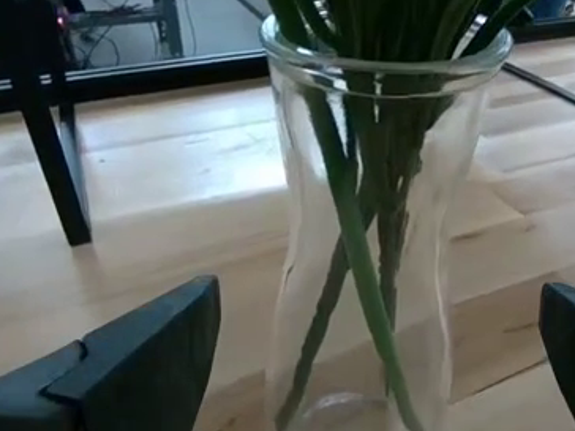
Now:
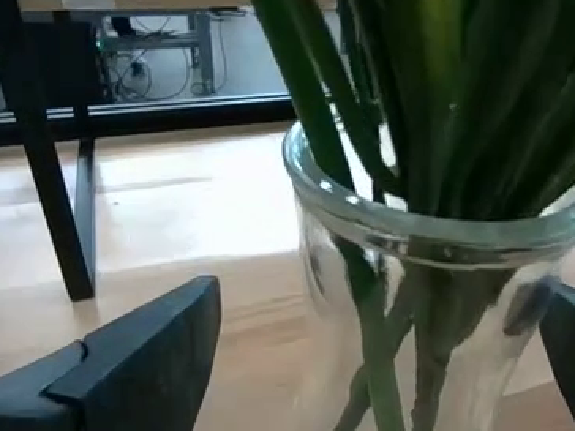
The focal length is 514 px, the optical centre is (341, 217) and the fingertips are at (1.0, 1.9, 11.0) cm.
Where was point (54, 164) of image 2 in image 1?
[46, 114]
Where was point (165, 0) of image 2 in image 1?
out of view
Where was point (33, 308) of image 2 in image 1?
[35, 256]
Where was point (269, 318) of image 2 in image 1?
[258, 247]
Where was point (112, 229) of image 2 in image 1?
[101, 183]
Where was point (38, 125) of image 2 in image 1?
[31, 82]
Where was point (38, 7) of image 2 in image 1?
out of view
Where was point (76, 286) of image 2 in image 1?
[74, 232]
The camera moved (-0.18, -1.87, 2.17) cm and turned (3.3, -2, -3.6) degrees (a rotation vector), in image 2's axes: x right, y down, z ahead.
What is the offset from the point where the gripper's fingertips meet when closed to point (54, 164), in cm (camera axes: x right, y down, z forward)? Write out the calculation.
Match in image 1: (46, 114)
Lens distortion: small
Corrected for the turn = (46, 114) rotated by (-3.3, 2, 3.6) degrees = (78, 129)
Parallax in y = 129 − 164 = -35 px
Pixels from centre = 129 − 217 = -88 px
Depth = (focal length × move down − pixels from centre × move ahead) / parallax = (514 × (-1.87) − (-88) × 2.17) / (-35) = (-961.18 − (-190.96)) / (-35) = -770.22 / (-35) = 22.0 cm
Right of the camera = (x − centre x) × depth / focal length = (54 − 341) × 22.0 / 514 = -12.3 cm
Down from the camera = (y − centre y) × depth / focal length = (164 − 217) × 22.0 / 514 = -2.3 cm
From the fingertips = (right, down, depth) − fingertips = (-12.3, -2.3, 22.0) − (1.0, 1.9, 11.0) = (-13.3, -4.2, 11.0) cm
Between the fingers? no
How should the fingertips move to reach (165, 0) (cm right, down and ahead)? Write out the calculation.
Match in image 1: out of view, so can't triangulate
Depth by eye ≈ 19.3 cm
Right of the camera = (x − centre x) × depth / focal length = (165 − 341) × 19.3 / 514 = -6.6 cm
Down from the camera = (y − centre y) × depth / focal length = (0 − 217) × 19.3 / 514 = -8.1 cm
From the fingertips = (right, down, depth) − fingertips = (-6.6, -8.1, 19.3) − (1.0, 1.9, 11.0) = (-7.6, -10.0, 8.3) cm
Between the fingers? no
